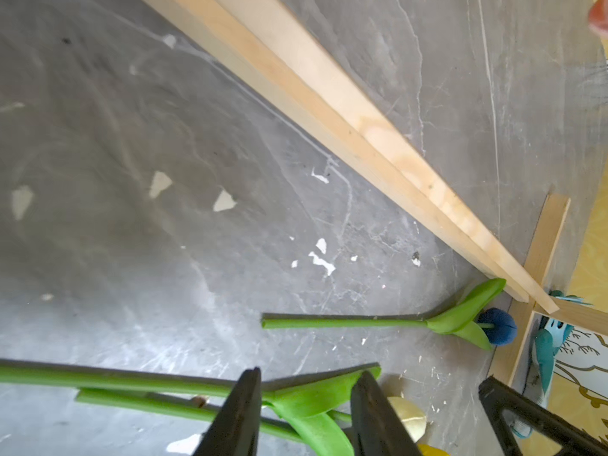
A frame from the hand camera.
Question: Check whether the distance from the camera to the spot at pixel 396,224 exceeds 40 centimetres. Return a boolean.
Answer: false

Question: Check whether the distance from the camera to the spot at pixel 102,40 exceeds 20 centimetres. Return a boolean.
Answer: false

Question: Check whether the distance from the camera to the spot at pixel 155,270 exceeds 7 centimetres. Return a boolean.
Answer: true

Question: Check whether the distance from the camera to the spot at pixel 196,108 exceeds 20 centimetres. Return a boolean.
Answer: false

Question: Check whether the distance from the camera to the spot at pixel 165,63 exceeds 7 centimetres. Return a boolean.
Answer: true

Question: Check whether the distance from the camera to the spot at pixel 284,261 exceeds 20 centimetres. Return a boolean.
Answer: false

